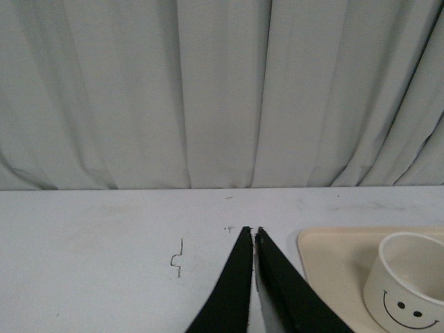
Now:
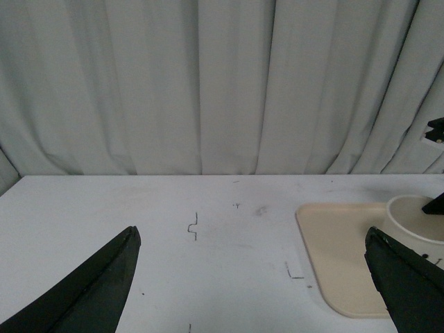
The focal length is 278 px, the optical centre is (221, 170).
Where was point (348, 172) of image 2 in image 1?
[357, 184]
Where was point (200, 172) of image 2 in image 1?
[189, 186]
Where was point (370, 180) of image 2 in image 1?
[381, 194]
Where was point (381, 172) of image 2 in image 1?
[394, 184]
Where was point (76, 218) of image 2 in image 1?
[42, 247]
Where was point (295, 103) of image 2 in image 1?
[297, 110]
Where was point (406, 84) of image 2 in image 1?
[430, 87]
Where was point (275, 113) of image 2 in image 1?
[273, 122]
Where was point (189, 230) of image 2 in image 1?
[171, 263]
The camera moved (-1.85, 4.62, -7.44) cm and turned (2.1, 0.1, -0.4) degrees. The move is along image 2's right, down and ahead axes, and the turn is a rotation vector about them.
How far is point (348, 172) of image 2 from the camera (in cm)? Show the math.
Match in image 1: (357, 184)
Lens distortion: small
With the camera's turn undone = (357, 184) rotated by (-2.1, -0.1, 0.4) degrees = (357, 195)
Parallax in y = 195 − 172 = 23 px
Pixels from centre = 195 − 170 = 25 px
Depth = (focal length × move down − pixels from centre × move ahead) ÷ parallax = (278 × 4.62 − 25 × (-7.44)) ÷ 23 = (1284.36 − (-186)) ÷ 23 = 1470.36 ÷ 23 = 63.9 cm
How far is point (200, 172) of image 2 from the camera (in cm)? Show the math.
Match in image 1: (189, 186)
Lens distortion: small
With the camera's turn undone = (189, 186) rotated by (-2.1, -0.1, 0.4) degrees = (188, 196)
Parallax in y = 196 − 172 = 24 px
Pixels from centre = 196 − 170 = 26 px
Depth = (focal length × move down − pixels from centre × move ahead) ÷ parallax = (278 × 4.62 − 26 × (-7.44)) ÷ 24 = (1284.36 − (-193.44)) ÷ 24 = 1477.8 ÷ 24 = 61.6 cm
